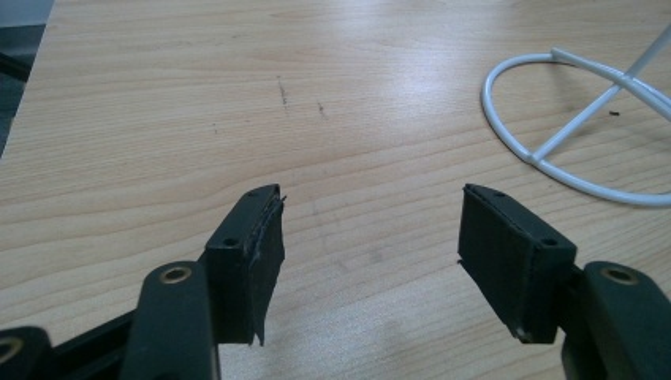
[INFO] farther object (the point at x=249, y=217 | the point at x=396, y=273): the point at x=396, y=273
[INFO] farther object (the point at x=102, y=155 | the point at x=402, y=276): the point at x=102, y=155
[INFO] farther object (the point at x=505, y=29 | the point at x=440, y=358): the point at x=505, y=29
[INFO] the point at x=56, y=72 depth value: 220mm
